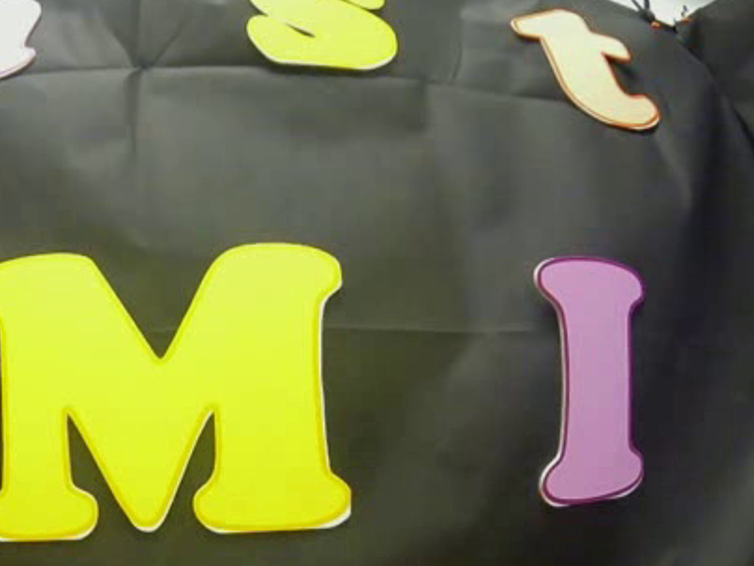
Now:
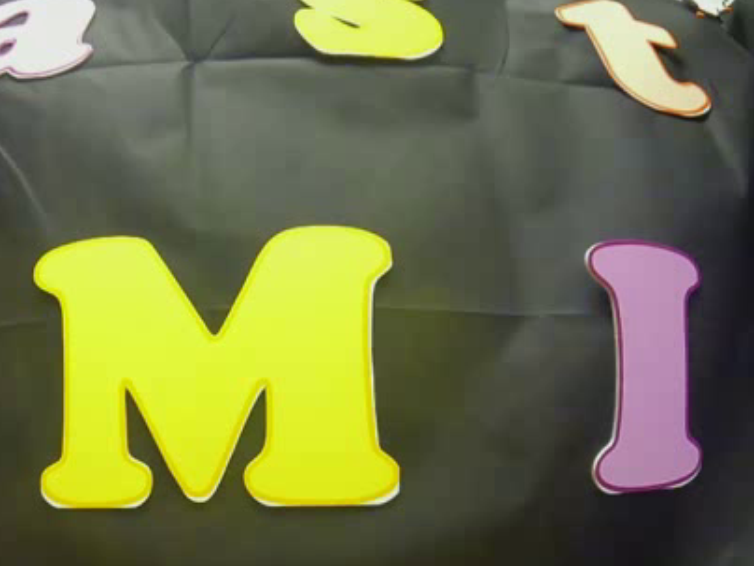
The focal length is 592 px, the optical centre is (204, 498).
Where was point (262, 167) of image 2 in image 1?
[209, 180]
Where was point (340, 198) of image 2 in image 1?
[288, 213]
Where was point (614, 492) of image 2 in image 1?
[560, 504]
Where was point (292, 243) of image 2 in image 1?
[240, 260]
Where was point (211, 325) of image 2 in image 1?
[157, 347]
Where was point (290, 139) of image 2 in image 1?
[237, 151]
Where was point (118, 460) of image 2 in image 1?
[61, 490]
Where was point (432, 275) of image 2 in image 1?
[381, 293]
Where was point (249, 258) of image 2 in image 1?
[196, 276]
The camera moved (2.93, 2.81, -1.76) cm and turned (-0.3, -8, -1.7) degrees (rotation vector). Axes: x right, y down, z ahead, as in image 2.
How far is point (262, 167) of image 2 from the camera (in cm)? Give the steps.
Match in image 1: (209, 180)
Lens distortion: too large to triangulate
Depth by eye ≈ 57.8 cm
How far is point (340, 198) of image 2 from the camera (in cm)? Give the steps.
Match in image 1: (288, 213)
Lens distortion: too large to triangulate
Depth by eye ≈ 57.3 cm
